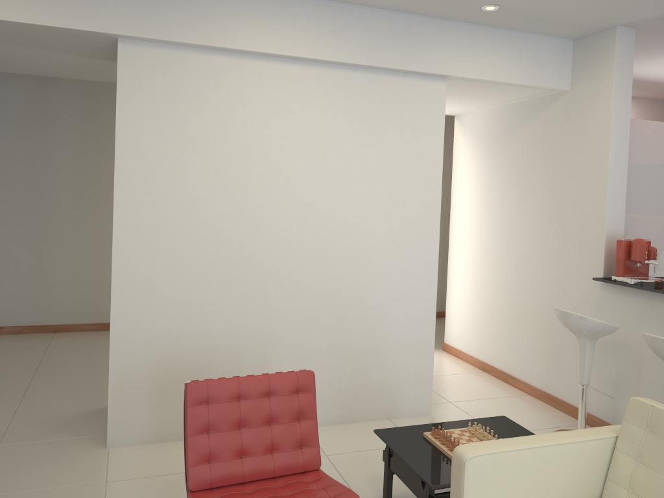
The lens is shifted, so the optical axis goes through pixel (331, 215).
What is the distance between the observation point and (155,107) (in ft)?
12.8

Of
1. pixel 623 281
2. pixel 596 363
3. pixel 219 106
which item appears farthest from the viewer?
pixel 596 363

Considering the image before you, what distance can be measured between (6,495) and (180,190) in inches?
81.3

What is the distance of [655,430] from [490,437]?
922 mm

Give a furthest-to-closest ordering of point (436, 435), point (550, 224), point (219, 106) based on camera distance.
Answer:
point (550, 224) > point (219, 106) > point (436, 435)

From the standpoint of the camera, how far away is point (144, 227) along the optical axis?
12.8ft

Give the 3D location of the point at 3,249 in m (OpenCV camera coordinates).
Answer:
(-3.82, 0.41, 6.68)

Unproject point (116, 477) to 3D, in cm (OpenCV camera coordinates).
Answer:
(-132, 160, 351)

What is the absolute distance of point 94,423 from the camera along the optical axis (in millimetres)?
4303

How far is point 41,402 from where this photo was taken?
4671 mm

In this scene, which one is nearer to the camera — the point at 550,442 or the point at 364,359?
the point at 550,442

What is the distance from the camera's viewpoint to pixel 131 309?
3908mm

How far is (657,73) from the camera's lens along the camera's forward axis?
6.04 meters

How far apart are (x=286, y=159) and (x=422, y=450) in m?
2.18

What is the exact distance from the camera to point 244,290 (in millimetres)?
4159

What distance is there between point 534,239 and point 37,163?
5.59m

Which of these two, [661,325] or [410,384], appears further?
[410,384]

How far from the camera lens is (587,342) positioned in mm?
4182

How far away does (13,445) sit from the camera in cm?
388

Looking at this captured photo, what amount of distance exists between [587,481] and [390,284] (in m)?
2.21

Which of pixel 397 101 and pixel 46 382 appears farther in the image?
pixel 46 382

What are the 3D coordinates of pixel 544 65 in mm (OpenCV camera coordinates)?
(1793, -1261, 4847)

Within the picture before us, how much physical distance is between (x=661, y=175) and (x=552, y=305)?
1449 mm
